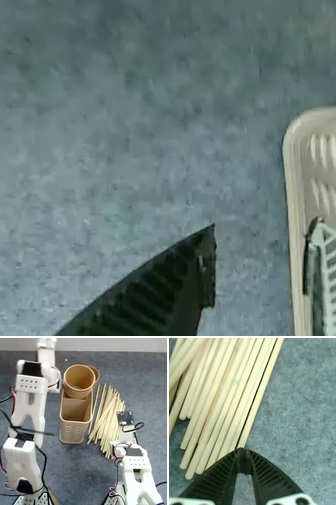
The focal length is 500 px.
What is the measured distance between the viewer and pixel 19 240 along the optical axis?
259mm

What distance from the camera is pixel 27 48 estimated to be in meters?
0.25

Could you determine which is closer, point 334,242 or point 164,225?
point 334,242

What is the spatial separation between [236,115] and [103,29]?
3.00 inches

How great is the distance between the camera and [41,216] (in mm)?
257

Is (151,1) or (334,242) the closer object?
(334,242)

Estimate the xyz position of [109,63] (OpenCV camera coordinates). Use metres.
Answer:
(-0.028, -0.050, 0.249)

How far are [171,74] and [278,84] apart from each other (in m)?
0.05

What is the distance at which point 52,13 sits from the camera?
0.25 metres

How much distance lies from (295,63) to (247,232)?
0.09 metres

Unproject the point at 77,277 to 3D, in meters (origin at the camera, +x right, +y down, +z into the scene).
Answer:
(-0.044, 0.054, 0.256)

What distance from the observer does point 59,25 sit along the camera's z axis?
0.25 metres

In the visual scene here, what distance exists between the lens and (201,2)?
0.790 ft

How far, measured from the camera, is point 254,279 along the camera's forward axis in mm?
244

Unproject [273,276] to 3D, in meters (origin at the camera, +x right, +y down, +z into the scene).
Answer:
(0.052, 0.053, 0.243)

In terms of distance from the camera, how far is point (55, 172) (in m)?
0.26

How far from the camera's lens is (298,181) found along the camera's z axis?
22.7 cm

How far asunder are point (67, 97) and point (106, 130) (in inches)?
0.98

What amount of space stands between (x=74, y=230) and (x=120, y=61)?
0.281ft

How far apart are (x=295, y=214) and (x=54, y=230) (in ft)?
0.39
